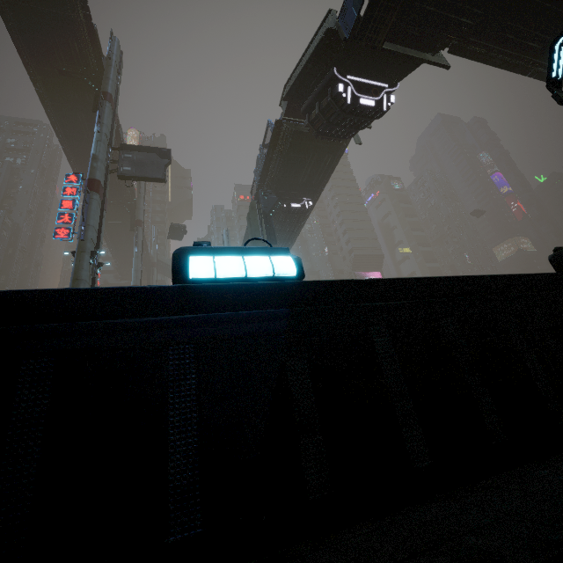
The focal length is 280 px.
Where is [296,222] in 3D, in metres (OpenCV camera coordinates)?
(1.39, -5.37, 25.45)

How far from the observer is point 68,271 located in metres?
79.7

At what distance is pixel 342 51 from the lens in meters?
12.5

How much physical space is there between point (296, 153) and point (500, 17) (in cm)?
1174

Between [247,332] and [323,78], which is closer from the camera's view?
[247,332]

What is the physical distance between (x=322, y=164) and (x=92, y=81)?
20.0 meters

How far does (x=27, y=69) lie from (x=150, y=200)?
39.7m

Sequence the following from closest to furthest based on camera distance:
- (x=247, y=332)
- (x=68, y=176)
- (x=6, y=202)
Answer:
(x=247, y=332) → (x=68, y=176) → (x=6, y=202)

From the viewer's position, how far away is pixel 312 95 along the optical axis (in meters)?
15.4

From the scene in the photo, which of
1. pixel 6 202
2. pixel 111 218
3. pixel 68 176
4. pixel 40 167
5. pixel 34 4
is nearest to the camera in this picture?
pixel 68 176

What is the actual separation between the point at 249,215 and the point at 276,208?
7.43 feet

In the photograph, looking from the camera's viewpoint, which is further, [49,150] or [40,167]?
[49,150]

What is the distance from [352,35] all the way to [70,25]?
22.9m

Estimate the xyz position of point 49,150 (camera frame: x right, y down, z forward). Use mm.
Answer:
(-57898, -32629, 70312)

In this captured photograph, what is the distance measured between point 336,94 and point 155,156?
15000mm

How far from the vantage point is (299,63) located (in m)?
15.5

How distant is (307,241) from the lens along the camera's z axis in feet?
243

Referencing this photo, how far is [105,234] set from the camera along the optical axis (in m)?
42.2

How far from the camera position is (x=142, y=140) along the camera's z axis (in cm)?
7281

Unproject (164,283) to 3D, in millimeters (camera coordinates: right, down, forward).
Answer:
(-24481, 462, 59125)

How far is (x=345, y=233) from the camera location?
74.3 m

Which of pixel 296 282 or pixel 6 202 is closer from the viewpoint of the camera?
pixel 296 282

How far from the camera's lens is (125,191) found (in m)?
35.6
